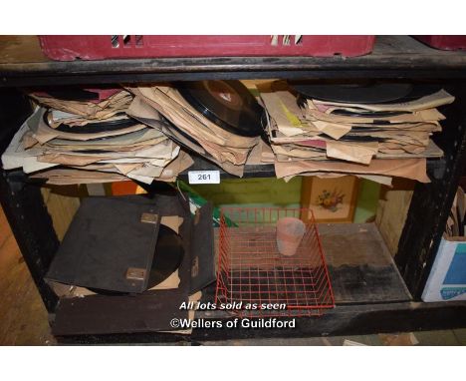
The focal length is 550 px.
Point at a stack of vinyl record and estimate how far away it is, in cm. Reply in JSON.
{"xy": [354, 129], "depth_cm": 92.3}
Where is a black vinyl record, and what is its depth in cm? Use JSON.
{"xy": [160, 259], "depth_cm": 113.2}
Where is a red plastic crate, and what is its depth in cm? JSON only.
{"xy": [197, 47], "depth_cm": 81.9}
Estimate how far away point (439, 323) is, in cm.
112.4
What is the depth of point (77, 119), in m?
0.919
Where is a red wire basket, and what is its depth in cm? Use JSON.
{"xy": [269, 266], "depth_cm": 117.7}
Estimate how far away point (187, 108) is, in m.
0.902
